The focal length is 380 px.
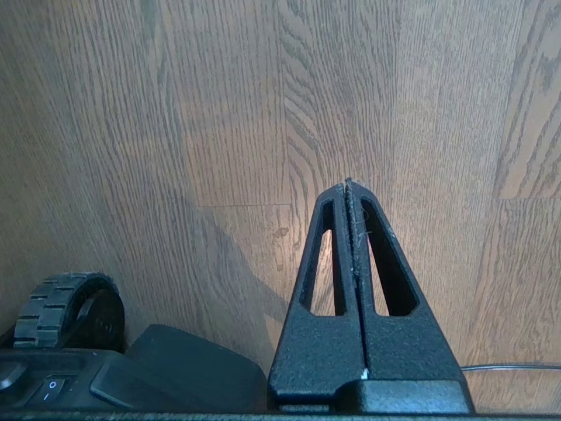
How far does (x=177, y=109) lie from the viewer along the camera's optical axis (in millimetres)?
445

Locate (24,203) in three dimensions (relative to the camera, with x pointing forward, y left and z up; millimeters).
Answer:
(520, 331, 9)

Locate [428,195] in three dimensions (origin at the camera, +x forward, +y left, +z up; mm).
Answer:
(446, -181, 18)

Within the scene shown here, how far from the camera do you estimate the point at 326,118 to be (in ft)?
1.402

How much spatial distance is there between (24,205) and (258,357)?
38.4 cm

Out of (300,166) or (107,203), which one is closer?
(300,166)

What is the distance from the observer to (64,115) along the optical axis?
1.522ft

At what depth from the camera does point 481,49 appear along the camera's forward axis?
1.234 ft

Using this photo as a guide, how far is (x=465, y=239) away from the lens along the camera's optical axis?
0.461 meters

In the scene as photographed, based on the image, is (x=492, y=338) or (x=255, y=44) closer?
(x=255, y=44)

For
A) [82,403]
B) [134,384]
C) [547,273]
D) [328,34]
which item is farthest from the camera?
[547,273]

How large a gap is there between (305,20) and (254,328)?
41.6 cm

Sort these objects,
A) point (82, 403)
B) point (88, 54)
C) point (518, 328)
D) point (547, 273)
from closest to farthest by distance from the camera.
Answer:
point (82, 403) → point (88, 54) → point (547, 273) → point (518, 328)

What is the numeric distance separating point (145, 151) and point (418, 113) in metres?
0.324

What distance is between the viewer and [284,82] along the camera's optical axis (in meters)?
0.418

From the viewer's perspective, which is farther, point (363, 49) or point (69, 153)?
point (69, 153)

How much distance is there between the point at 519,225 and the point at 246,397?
1.347 ft

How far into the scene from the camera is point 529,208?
435 mm

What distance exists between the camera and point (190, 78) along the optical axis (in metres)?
0.429

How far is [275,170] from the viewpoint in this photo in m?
0.460

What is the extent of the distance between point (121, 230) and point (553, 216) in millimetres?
556

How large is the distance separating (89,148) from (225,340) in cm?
32.6

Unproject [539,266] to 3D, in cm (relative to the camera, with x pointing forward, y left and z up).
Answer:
(46.4, -34.2, -7.5)
